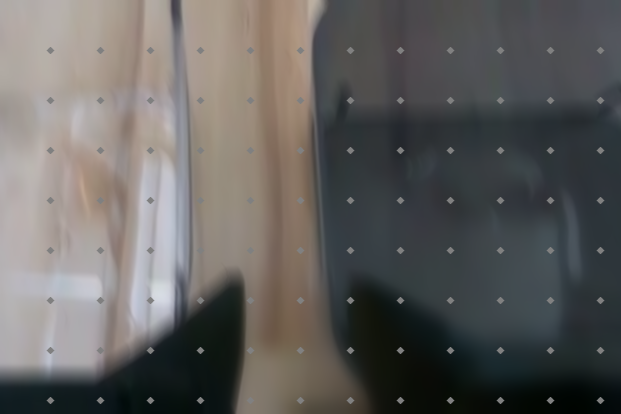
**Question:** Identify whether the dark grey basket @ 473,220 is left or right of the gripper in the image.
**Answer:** right

